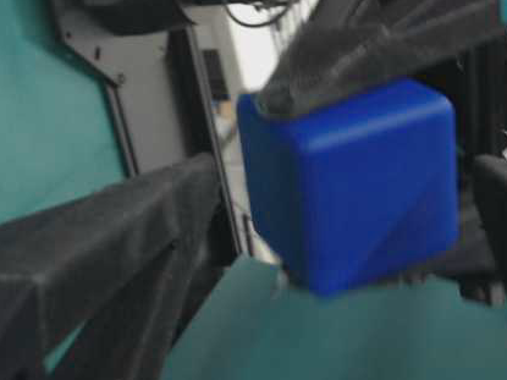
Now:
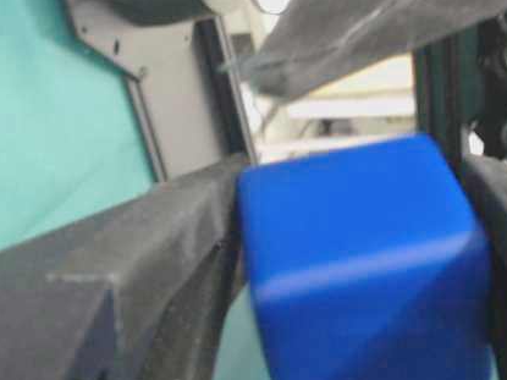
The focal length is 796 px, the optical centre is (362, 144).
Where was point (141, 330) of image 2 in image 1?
on the gripper
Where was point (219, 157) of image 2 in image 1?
[188, 163]
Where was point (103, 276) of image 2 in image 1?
on the gripper
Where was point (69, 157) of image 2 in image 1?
[50, 155]
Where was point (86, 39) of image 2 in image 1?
[69, 44]
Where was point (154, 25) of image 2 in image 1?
[133, 33]
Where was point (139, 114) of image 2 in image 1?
[116, 118]
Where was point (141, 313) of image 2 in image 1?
on the gripper
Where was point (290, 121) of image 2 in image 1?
hidden
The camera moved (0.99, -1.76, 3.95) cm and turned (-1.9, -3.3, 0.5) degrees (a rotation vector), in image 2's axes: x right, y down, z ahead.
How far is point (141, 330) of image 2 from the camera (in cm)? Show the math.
In image 1: it moves with the camera, so can't triangulate
Depth ≈ 10.5 cm
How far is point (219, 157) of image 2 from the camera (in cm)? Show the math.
In image 1: (188, 163)
Lens distortion: small
With the camera's turn undone = (188, 163) rotated by (1.9, 3.3, -0.5) degrees = (236, 138)
Shift in y = 138 - 157 = -19 px
Pixels from centre = 138 - 144 = -6 px
Depth = (focal length * move down - pixels from centre * move ahead) / shift = (796 * (-1.76) - (-6) * 3.95) / (-19) = (-1400.96 - (-23.7)) / (-19) = -1377.26 / (-19) = 72.5 cm
